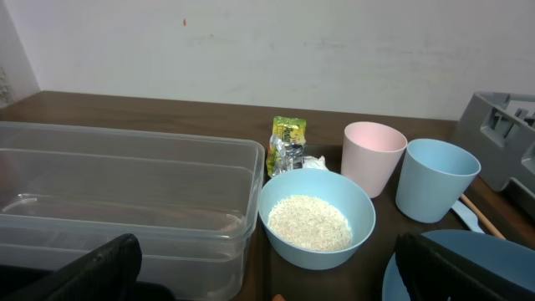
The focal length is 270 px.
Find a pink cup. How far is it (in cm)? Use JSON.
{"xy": [370, 165], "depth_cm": 32.6}
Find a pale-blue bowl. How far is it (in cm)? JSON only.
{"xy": [318, 183], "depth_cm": 32.8}
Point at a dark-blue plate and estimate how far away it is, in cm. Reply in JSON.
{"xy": [502, 256], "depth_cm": 25.1}
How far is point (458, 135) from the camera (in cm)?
49.1
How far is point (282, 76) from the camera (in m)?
0.589
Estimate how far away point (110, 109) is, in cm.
57.3
